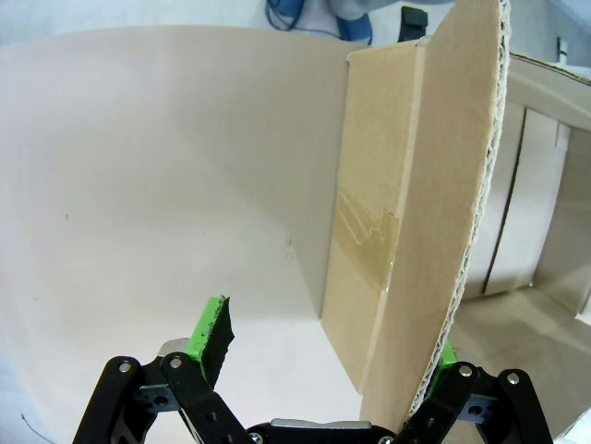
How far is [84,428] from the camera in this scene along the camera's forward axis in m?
0.068

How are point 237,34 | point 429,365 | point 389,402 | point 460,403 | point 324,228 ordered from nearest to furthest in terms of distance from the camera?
point 460,403 → point 429,365 → point 389,402 → point 237,34 → point 324,228

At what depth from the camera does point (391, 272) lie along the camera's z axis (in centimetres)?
19.0

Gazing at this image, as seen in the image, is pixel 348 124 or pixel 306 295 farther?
pixel 306 295

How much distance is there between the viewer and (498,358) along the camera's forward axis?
0.278 meters

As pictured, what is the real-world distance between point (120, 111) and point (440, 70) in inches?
8.55

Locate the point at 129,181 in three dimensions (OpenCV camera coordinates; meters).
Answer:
(-0.131, -0.036, 0.240)

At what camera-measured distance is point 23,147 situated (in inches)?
7.95

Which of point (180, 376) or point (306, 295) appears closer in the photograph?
point (180, 376)

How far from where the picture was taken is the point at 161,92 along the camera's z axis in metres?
0.222

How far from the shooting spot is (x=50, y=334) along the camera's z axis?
26.4cm

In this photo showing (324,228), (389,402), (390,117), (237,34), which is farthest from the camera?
(324,228)

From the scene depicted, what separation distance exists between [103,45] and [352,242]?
9.67 inches

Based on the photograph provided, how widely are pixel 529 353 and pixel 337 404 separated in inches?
9.95

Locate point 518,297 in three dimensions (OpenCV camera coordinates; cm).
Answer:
(31.1, 9.8, 39.0)

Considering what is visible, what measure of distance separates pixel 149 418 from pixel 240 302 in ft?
0.681

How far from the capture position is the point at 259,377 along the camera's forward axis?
1.140 feet

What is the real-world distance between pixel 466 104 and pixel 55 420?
1.704 feet

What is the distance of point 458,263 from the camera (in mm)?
106

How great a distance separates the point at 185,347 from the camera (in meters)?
0.111

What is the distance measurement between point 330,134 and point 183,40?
0.140 meters

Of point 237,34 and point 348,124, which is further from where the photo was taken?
point 348,124

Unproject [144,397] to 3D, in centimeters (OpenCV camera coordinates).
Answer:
(-5.0, 5.6, 9.3)
